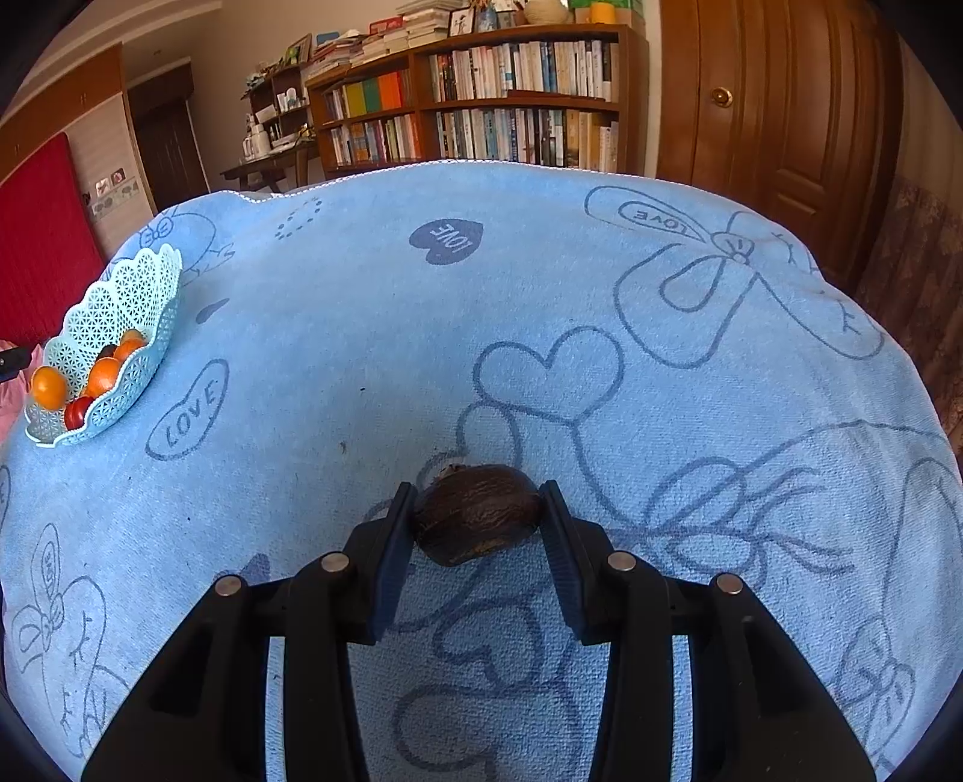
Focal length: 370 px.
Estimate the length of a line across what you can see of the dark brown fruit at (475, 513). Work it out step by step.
Real size ≈ 2.8 cm
Edge pixels: (459, 465), (489, 554)
Size in the image = √((489 − 459)² + (554 − 465)²) = 94 px
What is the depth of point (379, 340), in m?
0.206
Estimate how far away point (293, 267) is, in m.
0.285
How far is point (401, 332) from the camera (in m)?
0.208
